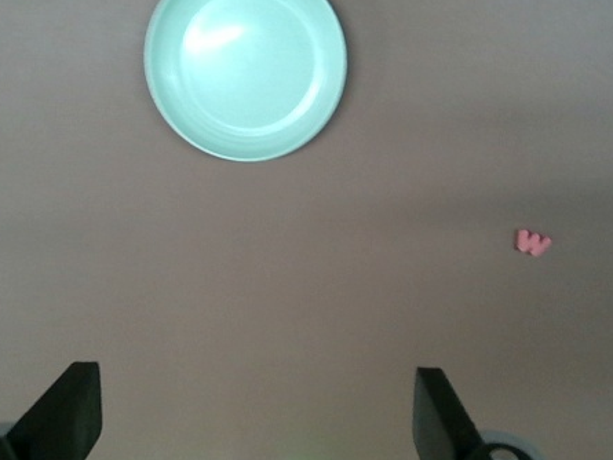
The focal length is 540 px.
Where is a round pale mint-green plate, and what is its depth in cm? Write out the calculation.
Pixel: (247, 44)
Edges: (145, 58), (346, 58)
Apparent size = 346 - 145 = 201 px
Actual size ≈ 20.2 cm
Distance = focal length * actual size / apparent size = 540 * 20.2 / 201 = 54.3 cm
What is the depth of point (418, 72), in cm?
55.3
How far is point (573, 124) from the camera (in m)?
0.560
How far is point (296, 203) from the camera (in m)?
0.593
